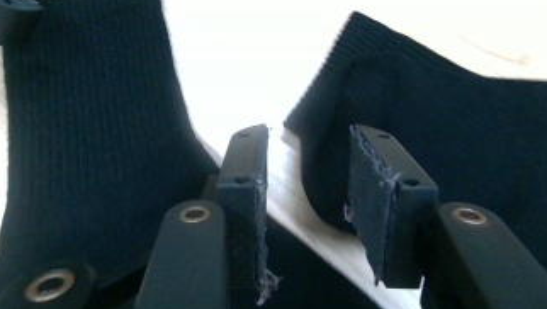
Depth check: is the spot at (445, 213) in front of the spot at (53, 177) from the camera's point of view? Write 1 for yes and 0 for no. 1
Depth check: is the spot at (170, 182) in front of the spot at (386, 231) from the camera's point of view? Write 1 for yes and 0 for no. 0
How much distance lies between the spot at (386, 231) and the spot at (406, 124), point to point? 9.9cm
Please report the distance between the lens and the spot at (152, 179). 14.8cm
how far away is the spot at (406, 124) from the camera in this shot 16.5cm
